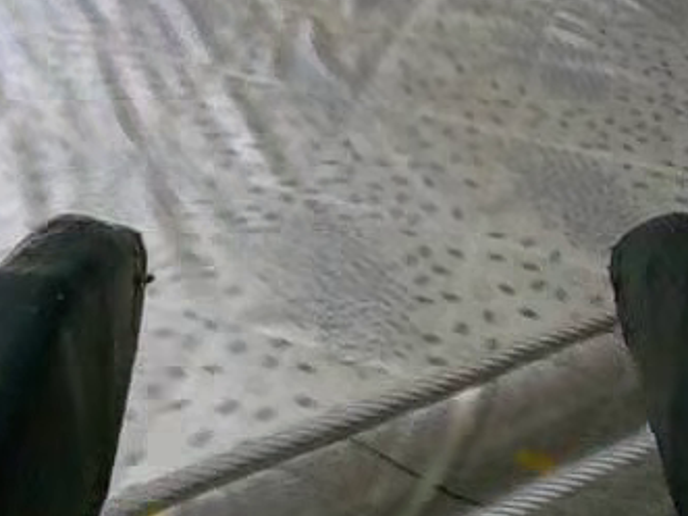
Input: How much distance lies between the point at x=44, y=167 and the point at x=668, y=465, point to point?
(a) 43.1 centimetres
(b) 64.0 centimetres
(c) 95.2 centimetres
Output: a
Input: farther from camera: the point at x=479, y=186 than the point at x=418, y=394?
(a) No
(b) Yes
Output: b
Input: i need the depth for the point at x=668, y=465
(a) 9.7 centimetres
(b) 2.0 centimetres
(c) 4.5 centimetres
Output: a
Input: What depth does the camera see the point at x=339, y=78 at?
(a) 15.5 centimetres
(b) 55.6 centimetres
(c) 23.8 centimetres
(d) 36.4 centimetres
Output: b
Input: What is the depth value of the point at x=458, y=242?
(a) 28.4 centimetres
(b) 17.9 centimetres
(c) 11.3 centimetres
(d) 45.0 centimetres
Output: d
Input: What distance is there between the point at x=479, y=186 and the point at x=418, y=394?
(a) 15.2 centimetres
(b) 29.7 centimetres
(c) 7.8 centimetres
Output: a
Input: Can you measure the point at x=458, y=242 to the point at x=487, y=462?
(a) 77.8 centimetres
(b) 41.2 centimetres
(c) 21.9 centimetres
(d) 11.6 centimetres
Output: d
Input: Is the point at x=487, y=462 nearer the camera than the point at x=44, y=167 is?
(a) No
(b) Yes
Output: b
